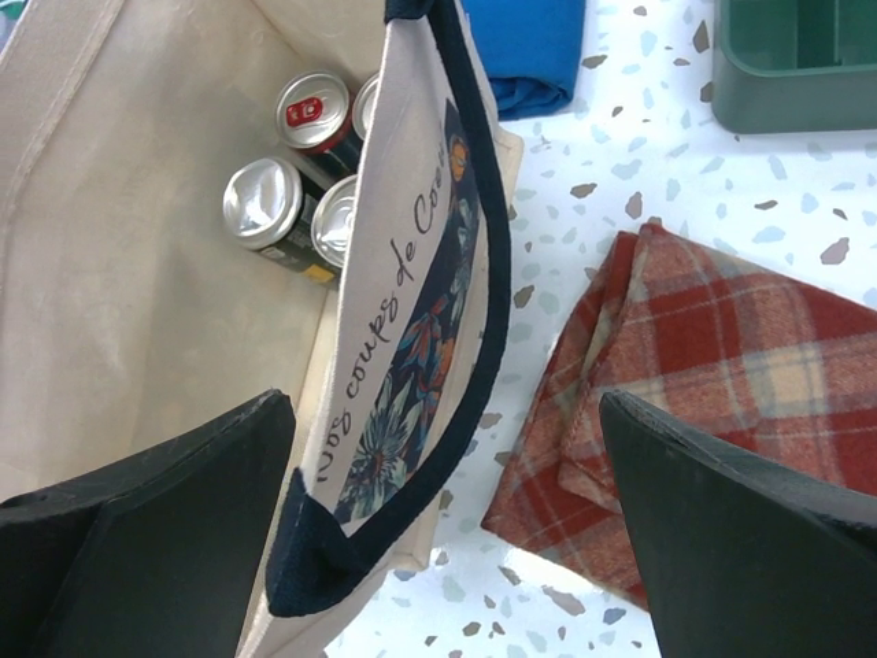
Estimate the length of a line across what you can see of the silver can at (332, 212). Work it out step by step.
Real span: about 4.3 cm
Edges: (327, 261), (336, 184)
Span in pixels = sqrt((336 - 327)^2 + (261 - 184)^2) = 78 px
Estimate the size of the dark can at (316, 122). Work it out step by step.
Real span: about 6.2 cm
Edges: (304, 75), (330, 177)
Span in pixels = sqrt((330 - 304)^2 + (177 - 75)^2) = 105 px
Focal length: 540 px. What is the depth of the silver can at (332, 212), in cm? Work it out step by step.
Depth = focal length * real span / span in pixels = 540 * 4.3 / 78 = 29.8 cm
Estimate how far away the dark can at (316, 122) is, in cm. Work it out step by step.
Depth = focal length * real span / span in pixels = 540 * 6.2 / 105 = 31.9 cm
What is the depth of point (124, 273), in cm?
29.3
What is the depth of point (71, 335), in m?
0.263
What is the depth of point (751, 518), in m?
0.073
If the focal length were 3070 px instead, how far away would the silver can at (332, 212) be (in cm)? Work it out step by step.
Depth = focal length * real span / span in pixels = 3070 * 4.3 / 78 = 169.2 cm
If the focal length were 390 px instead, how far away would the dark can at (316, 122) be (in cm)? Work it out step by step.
Depth = focal length * real span / span in pixels = 390 * 6.2 / 105 = 23.0 cm
